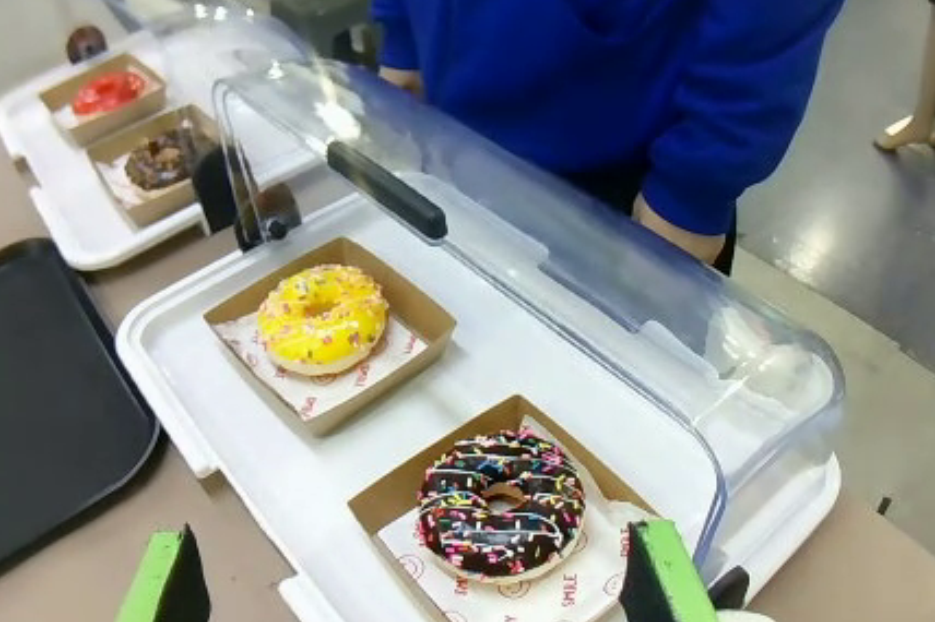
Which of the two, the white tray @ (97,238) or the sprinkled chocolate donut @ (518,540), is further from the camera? The white tray is farther.
